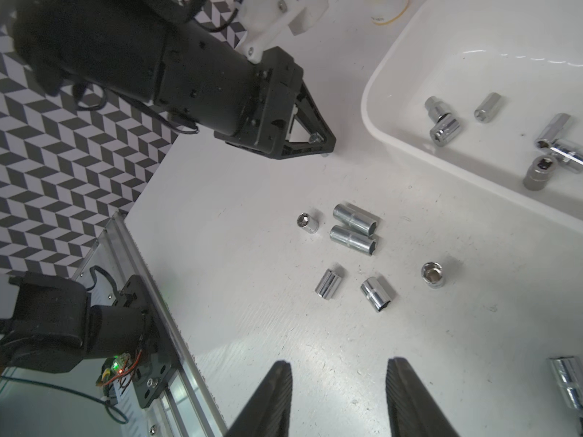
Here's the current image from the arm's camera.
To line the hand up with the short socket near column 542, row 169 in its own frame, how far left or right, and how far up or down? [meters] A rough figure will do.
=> You'd move 0.16 meters right and 0.04 meters up.
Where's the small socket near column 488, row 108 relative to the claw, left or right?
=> Going by the photo, right.
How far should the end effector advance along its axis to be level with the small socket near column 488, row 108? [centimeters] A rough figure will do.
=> 18 centimeters from the fingertips.
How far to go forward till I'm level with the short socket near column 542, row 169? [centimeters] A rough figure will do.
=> 12 centimeters.
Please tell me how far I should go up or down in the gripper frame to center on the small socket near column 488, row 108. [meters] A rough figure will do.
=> Move the gripper 0.08 meters up.
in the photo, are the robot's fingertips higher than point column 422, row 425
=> Yes.
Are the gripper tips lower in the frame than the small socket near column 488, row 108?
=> Yes.
